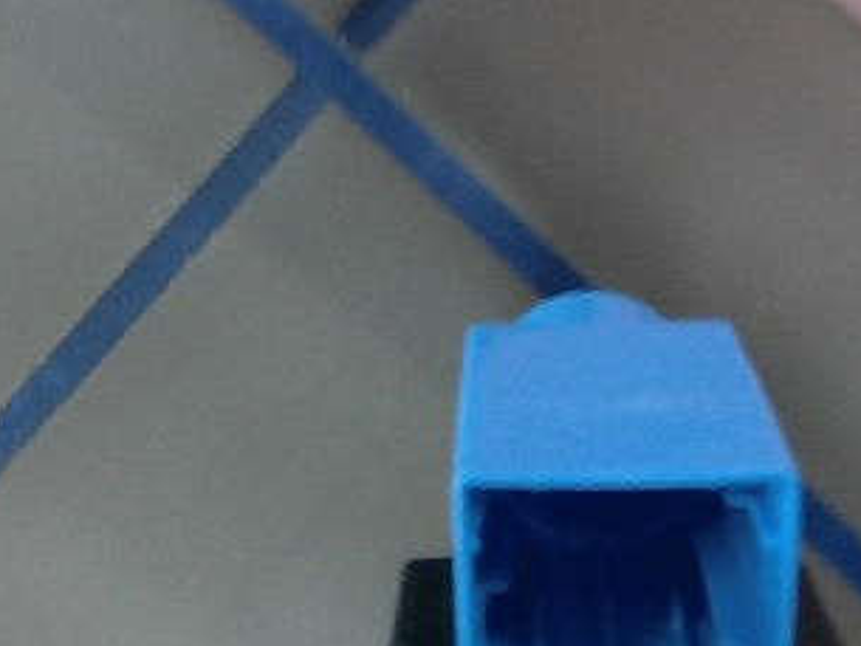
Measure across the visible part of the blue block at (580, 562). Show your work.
True size ≈ 3.3 cm
Edge pixels: (455, 562), (797, 562)
Size in the image = 797 - 455 = 342 px
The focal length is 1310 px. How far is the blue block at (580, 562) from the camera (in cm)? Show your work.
Distance from the camera = focal length * true size / size in the image = 1310 * 3.3 / 342 = 12.6 cm
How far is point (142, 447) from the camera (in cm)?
31.6
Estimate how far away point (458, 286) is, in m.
0.31
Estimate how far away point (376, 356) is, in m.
0.31
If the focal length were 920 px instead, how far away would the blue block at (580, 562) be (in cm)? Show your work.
Distance from the camera = focal length * true size / size in the image = 920 * 3.3 / 342 = 8.9 cm
